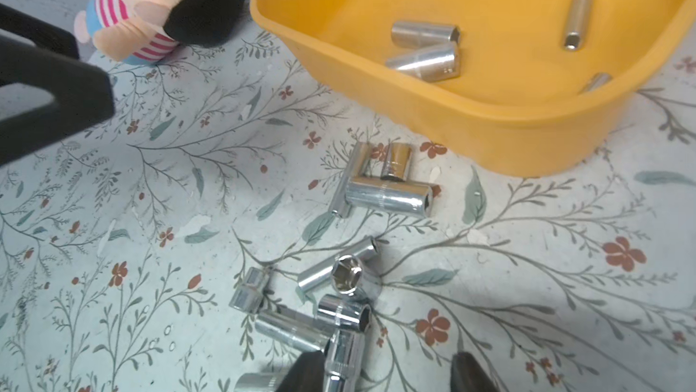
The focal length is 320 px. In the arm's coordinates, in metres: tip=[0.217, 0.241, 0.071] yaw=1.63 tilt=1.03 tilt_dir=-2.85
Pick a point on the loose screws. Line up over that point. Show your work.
Loose screws: pixel (385, 196)
Where the gripper would land: (434, 378)
Offset right in the image ≈ -0.017 m
Offset up in the image ≈ 0.082 m
Image right, in the arm's axes = (cos(yaw), sin(yaw)) = (cos(1.63), sin(1.63)) = (-0.059, 0.998)
Image up, in the arm's axes = (-sin(yaw), cos(yaw)) = (-0.998, -0.059)
Move = offset right × image right + offset up × image up = -0.017 × (-0.059, 0.998) + 0.082 × (-0.998, -0.059) = (-0.081, -0.022) m
Target = tip + move = (0.217, 0.241) + (-0.081, -0.022) = (0.136, 0.219) m
Distance to move = √((-0.081)² + (-0.022)²) = 0.084 m
Lined up already (within 0.02 m)? 0.084 ≥ 0.02, so no
